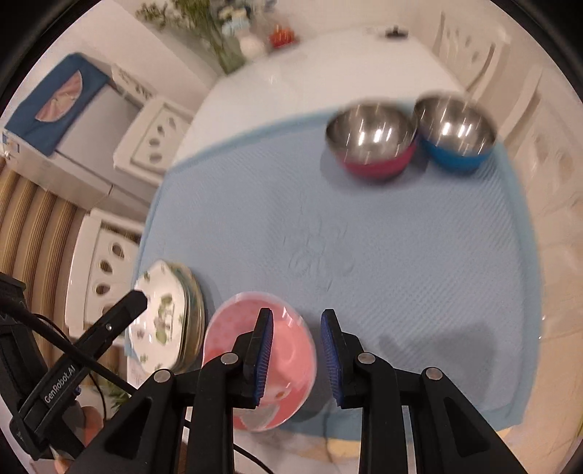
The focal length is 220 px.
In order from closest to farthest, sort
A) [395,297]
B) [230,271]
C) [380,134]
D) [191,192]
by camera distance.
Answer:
[395,297]
[380,134]
[230,271]
[191,192]

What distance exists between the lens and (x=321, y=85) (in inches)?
15.49

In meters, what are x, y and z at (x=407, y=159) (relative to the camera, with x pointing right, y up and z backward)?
(0.134, 0.115, -0.220)

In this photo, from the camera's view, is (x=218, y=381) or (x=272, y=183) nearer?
(x=218, y=381)

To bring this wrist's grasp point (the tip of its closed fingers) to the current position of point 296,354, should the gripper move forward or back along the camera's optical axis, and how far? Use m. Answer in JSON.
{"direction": "forward", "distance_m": 0.090}

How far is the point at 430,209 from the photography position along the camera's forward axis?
227 mm

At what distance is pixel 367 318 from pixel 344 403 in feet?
0.578

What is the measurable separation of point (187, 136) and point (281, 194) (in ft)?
1.639

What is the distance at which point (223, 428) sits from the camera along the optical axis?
4.5cm

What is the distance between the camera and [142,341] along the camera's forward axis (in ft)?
1.051

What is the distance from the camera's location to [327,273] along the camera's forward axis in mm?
261

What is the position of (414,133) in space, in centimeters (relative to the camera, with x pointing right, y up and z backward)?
(13.8, 14.1, -20.0)

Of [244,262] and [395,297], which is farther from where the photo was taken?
[244,262]

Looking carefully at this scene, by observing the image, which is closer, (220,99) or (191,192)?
(191,192)

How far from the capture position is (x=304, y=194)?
0.307m

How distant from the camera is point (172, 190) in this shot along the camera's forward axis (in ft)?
1.532

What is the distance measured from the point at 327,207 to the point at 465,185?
192 mm

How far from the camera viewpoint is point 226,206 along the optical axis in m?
0.364

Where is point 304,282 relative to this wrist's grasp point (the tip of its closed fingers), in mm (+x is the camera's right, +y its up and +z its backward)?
(12, 7, -140)

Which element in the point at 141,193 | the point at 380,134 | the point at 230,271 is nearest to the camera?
the point at 380,134

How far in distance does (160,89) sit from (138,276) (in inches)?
31.21

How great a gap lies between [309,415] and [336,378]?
0.204 metres

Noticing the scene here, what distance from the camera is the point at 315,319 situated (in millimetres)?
251

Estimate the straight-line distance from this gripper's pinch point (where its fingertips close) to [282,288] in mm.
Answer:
150

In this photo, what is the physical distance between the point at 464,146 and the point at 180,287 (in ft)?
1.337

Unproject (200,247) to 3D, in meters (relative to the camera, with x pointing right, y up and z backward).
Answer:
(-0.160, 0.018, -0.363)

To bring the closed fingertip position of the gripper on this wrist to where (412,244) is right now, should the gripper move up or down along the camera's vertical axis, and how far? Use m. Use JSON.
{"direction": "up", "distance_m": 0.052}
